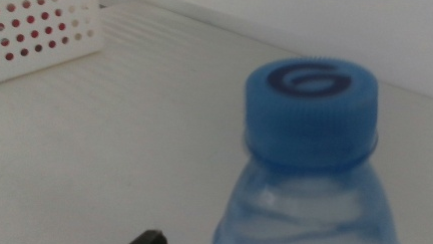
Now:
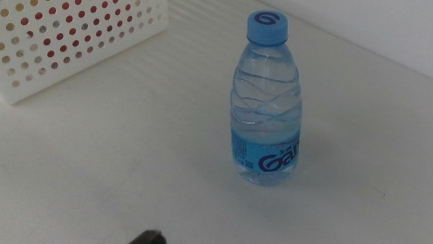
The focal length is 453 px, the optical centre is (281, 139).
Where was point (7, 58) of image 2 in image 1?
out of view
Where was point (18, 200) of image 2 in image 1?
out of view
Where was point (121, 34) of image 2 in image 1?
[39, 47]
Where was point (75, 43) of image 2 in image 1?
out of view
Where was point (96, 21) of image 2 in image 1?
[1, 26]
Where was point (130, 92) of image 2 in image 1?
[29, 106]
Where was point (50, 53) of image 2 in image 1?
out of view
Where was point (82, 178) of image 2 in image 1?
out of view
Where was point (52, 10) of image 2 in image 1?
out of view
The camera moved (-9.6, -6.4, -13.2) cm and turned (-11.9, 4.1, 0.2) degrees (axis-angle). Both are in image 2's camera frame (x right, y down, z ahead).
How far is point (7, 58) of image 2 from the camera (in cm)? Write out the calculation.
Same point in image 1: out of view, so can't triangulate
Depth ≈ 47.6 cm
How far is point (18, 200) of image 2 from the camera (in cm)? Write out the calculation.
Same point in image 1: out of view, so can't triangulate
Depth ≈ 41.9 cm
